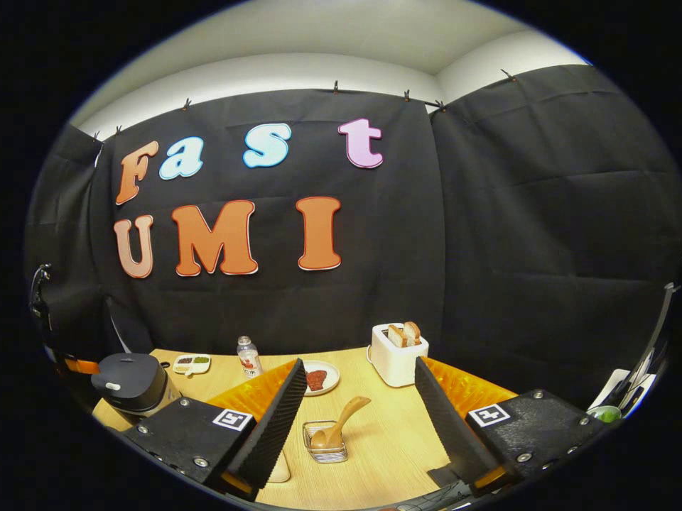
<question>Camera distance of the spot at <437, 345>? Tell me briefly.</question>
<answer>Depth: 989mm.</answer>
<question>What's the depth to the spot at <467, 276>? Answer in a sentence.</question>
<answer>The spot at <467, 276> sits about 837mm away.</answer>
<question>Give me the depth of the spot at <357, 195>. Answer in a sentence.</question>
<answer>The depth is 883mm.</answer>
